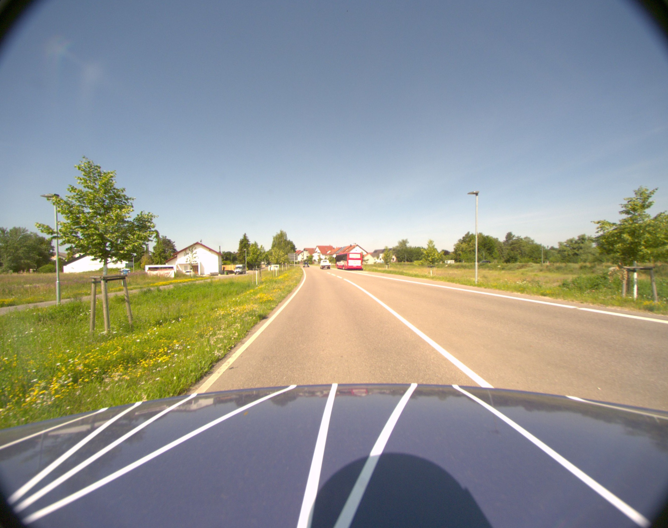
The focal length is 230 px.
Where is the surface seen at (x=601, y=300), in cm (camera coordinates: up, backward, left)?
(-104, -723, -821)

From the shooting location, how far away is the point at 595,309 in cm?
695

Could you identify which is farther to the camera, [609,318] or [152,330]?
[152,330]

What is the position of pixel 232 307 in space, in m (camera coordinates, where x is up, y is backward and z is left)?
(-1.63, -9.43, 4.14)

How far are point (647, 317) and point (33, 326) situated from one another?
18927mm

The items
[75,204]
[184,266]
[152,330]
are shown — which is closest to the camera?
[75,204]

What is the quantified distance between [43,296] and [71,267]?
77.6m

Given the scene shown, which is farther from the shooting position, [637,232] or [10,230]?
[10,230]

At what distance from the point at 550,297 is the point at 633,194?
4056mm

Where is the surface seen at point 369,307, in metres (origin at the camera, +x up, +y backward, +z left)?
(-1.48, -8.38, -1.23)

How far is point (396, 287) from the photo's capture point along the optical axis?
13.8 meters

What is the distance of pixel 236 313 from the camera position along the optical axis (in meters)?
7.64

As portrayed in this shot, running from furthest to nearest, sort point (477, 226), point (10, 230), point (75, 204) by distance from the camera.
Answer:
1. point (10, 230)
2. point (477, 226)
3. point (75, 204)

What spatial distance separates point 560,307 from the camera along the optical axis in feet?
24.0

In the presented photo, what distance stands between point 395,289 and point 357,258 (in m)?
25.4

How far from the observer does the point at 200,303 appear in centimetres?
1309

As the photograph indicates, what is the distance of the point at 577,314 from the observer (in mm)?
6392

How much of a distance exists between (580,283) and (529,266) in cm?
4773

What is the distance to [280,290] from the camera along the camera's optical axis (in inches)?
543

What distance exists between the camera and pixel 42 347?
5350mm

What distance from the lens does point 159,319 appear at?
8.69 m

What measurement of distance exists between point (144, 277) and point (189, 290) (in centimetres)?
2164
